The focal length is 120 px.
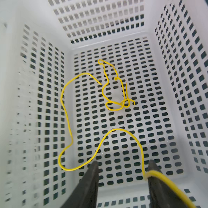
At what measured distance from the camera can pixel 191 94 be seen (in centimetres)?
14.6

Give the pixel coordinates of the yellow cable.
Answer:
(67, 115)

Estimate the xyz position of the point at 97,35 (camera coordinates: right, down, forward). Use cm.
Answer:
(-1.2, -14.0, 25.5)

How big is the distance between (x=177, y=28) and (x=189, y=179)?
0.695 ft

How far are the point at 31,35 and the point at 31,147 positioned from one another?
0.165 meters

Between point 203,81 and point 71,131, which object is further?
point 71,131

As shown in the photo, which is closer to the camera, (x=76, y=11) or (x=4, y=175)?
(x=4, y=175)

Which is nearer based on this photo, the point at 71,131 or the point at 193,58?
the point at 193,58

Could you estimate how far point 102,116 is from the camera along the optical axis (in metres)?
0.226

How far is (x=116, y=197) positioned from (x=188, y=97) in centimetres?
17.3

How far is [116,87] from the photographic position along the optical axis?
0.233m

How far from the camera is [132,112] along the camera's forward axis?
8.19 inches

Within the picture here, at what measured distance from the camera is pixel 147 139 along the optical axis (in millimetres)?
190

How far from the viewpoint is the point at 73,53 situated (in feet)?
0.918

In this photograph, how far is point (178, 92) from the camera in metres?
0.171

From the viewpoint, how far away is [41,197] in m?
0.166

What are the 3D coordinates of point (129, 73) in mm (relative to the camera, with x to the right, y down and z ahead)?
(53, -58, 229)

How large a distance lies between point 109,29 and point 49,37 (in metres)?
0.119
